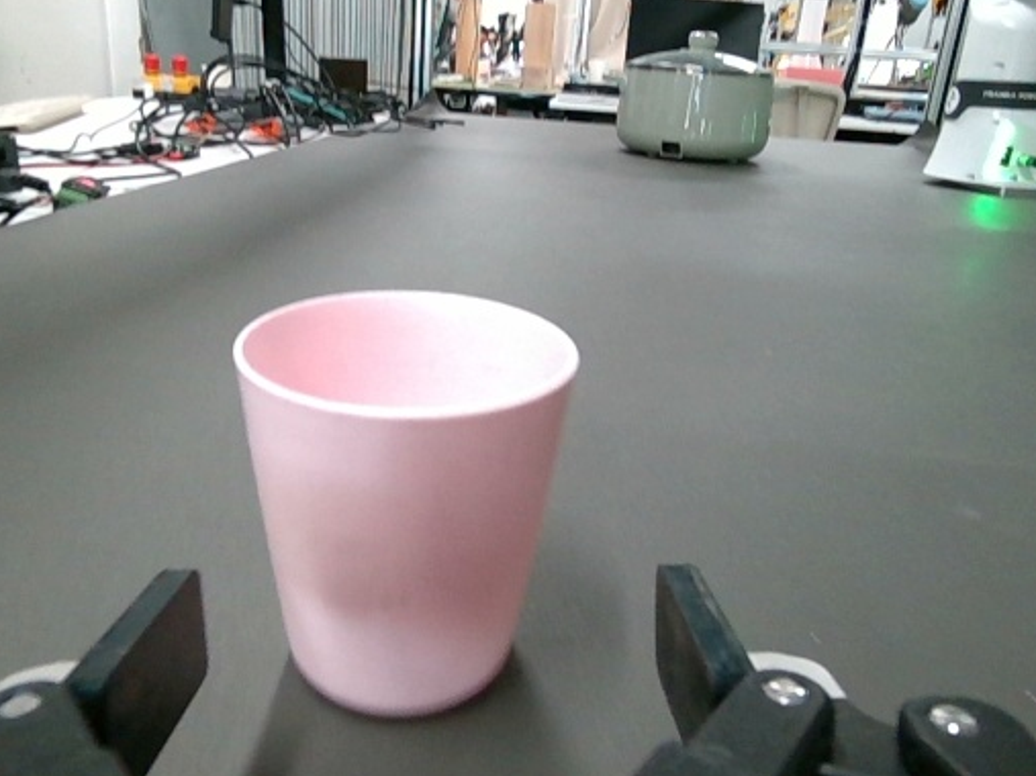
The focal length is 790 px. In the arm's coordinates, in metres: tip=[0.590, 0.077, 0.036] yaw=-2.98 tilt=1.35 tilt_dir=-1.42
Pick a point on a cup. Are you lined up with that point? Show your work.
Cup: pixel (393, 560)
Going straight down, the gripper lands at: (434, 622)
Error right in the image ~ -0.009 m
Error up in the image ~ -0.001 m
Image right, in the arm's axes = (cos(yaw), sin(yaw)) = (cos(-2.98), sin(-2.98)) = (-0.987, -0.161)
Image up, in the arm's axes = (-sin(yaw), cos(yaw)) = (0.161, -0.987)
Move = error right * image right + error up * image up = -0.009 * (-0.987, -0.161) + (-0.001) * (0.161, -0.987) = (0.009, 0.002) m
New position = tip + move = (0.590, 0.077) + (0.009, 0.002) = (0.599, 0.079) m
Length of the move = sqrt(0.009**2 + 0.002**2) = 0.009 m
Lined up (within 0.02 m)? 0.009 < 0.02, so yes
